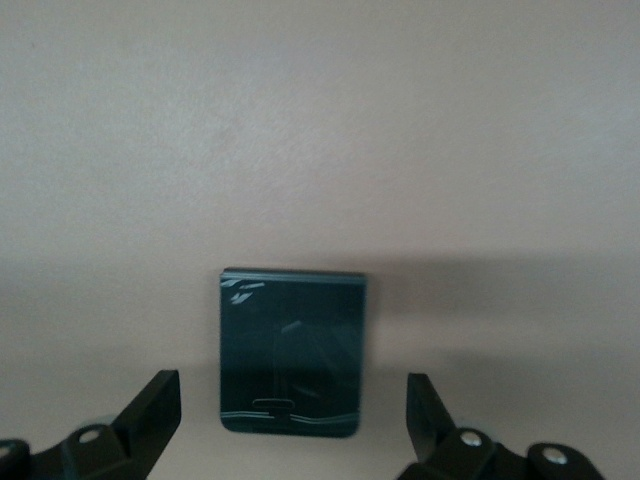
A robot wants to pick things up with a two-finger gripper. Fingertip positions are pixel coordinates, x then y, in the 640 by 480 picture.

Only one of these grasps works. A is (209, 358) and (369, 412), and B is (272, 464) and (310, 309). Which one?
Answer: A

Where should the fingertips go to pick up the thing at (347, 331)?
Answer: [[208, 345], [379, 351]]

